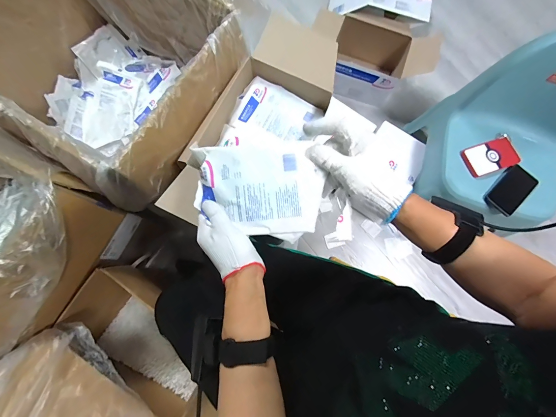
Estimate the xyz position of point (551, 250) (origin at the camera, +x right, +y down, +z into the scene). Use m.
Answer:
(1.030, 0.157, 1.061)

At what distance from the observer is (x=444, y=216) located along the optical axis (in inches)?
14.06

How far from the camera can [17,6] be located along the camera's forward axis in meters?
0.768

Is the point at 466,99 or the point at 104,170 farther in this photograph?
the point at 466,99

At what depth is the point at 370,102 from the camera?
122.9 centimetres

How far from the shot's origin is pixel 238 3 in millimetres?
608

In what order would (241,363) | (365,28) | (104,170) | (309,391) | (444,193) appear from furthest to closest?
(365,28), (444,193), (104,170), (309,391), (241,363)

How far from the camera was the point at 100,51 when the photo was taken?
0.915 m

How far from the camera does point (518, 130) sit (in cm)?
87.2

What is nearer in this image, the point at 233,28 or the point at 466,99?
the point at 233,28

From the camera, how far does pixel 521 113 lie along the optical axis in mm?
829

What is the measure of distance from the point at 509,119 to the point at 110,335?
4.559ft

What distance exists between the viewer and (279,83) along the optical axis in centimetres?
62.8

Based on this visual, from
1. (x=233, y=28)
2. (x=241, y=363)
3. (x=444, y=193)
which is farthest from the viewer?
(x=444, y=193)

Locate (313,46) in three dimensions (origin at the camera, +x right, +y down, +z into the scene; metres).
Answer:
(0.076, -0.351, 0.610)

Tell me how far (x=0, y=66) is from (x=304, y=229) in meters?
1.002

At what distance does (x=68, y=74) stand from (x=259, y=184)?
969 mm

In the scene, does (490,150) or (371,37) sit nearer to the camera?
(490,150)

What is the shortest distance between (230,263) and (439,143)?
2.756 feet

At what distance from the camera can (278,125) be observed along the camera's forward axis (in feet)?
2.027

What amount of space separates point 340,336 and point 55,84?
1.135m

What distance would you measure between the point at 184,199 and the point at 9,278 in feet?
1.032

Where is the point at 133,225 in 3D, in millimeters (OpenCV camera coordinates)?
(-431, 52, 836)
